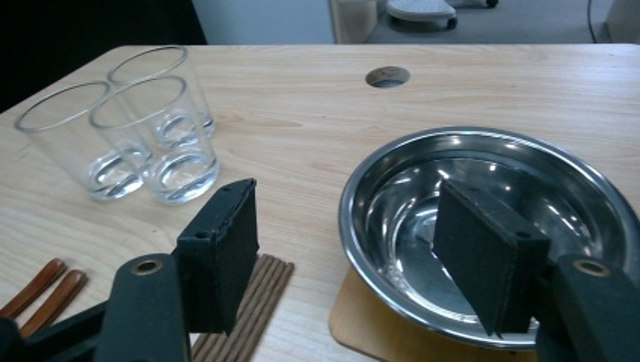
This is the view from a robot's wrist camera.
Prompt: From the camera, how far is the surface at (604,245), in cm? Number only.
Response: 15.1

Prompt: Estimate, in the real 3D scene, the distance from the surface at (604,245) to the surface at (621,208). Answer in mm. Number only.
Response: 18

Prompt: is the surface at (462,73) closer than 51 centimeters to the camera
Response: Yes.

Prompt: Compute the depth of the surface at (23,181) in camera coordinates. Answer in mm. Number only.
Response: 348

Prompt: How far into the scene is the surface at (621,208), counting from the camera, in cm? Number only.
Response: 15.1

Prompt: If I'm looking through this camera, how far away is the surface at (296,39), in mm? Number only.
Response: 1599

